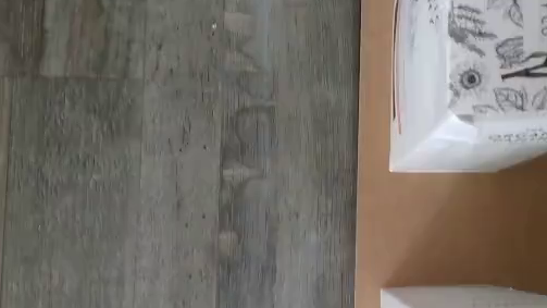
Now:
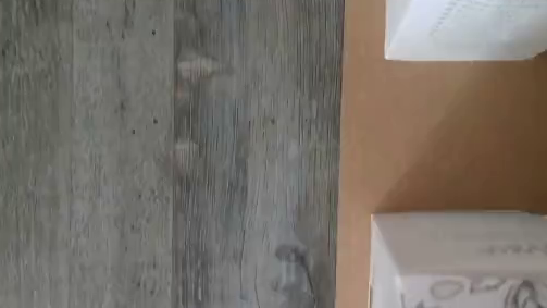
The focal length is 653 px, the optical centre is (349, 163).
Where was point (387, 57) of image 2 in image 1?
[391, 170]
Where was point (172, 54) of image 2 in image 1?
[218, 164]
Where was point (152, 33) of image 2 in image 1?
[204, 147]
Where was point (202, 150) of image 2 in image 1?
[241, 239]
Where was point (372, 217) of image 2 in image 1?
[382, 290]
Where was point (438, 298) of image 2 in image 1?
out of view
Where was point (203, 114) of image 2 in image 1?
[242, 210]
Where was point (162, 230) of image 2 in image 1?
[207, 304]
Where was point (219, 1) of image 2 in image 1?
[256, 123]
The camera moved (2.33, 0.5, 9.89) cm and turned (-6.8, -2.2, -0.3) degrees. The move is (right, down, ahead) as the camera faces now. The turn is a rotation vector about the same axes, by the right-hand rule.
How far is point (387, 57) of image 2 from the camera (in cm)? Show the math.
In image 1: (391, 170)
Lens distortion: small
Corrected for the turn = (391, 170) rotated by (6.8, 2.2, 0.3) degrees = (417, 92)
Shift in y = 92 - 57 = 35 px
Pixels from centre = 92 - 163 = -71 px
Depth = (focal length * move down - pixels from centre * move ahead) / shift = (653 * 0.5 - (-71) * 9.89) / 35 = (326.5 - (-702.19)) / 35 = 1028.69 / 35 = 29.4 cm
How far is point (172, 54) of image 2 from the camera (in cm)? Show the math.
In image 1: (218, 164)
Lens distortion: small
Corrected for the turn = (218, 164) rotated by (6.8, 2.2, 0.3) degrees = (243, 86)
Shift in x = 243 - 172 = 71 px
Pixels from centre = 243 - 349 = -106 px
Depth = (focal length * move right - pixels from centre * move ahead) / shift = (653 * 2.33 - (-106) * 9.89) / 71 = (1521.49 - (-1048.34)) / 71 = 2569.83 / 71 = 36.2 cm
